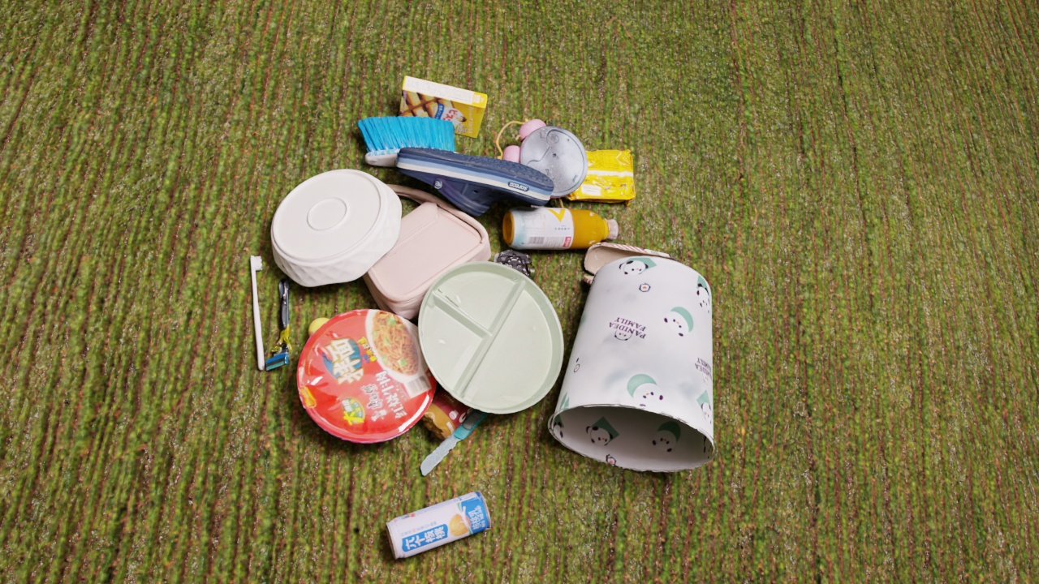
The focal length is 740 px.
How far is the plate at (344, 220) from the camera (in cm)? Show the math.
Edges: (270, 228), (400, 228)
Physical span parallel to the image plane ≈ 19.2 cm
Span in the image = 400 - 270 = 130 px
Depth = focal length × physical span / span in the image = 740 × 19.2 / 130 = 109.3 cm
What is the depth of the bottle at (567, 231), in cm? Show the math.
Edges: (502, 228), (619, 228)
Physical span parallel to the image plane ≈ 19.0 cm
Span in the image = 619 - 502 = 117 px
Depth = focal length × physical span / span in the image = 740 × 19.0 / 117 = 120.2 cm
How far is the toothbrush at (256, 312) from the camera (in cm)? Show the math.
Edges: (255, 256), (259, 369)
Physical span parallel to the image plane ≈ 16.6 cm
Span in the image = √((259 - 255)² + (369 - 256)²) = 113 px
Depth = focal length × physical span / span in the image = 740 × 16.6 / 113 = 108.7 cm
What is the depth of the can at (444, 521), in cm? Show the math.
Edges: (391, 540), (487, 509)
Physical span parallel to the image plane ≈ 13.7 cm
Span in the image = √((487 - 391)² + (540 - 509)²) = 101 px
Depth = focal length × physical span / span in the image = 740 × 13.7 / 101 = 100.4 cm
